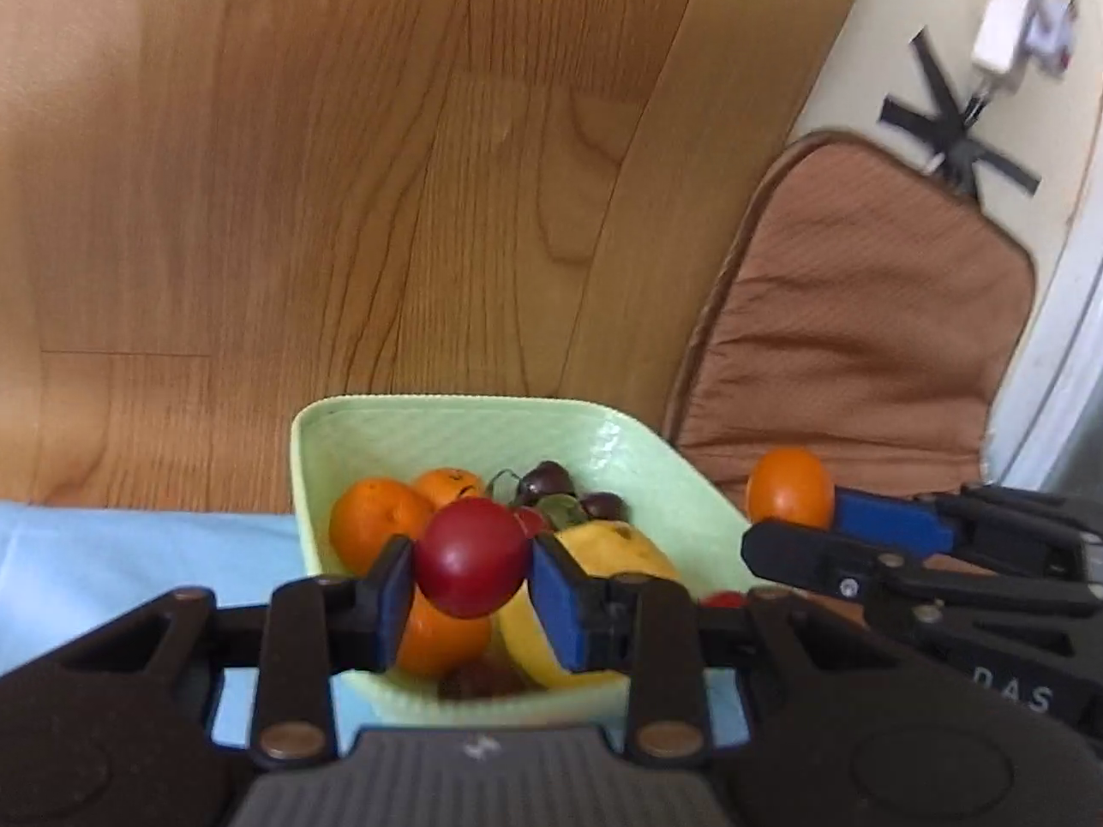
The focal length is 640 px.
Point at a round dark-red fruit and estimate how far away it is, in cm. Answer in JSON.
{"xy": [471, 558], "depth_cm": 14.0}
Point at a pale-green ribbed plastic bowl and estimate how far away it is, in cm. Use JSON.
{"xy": [671, 489], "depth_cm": 28.2}
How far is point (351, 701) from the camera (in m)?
0.19
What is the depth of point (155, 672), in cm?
6.8
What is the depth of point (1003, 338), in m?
0.40
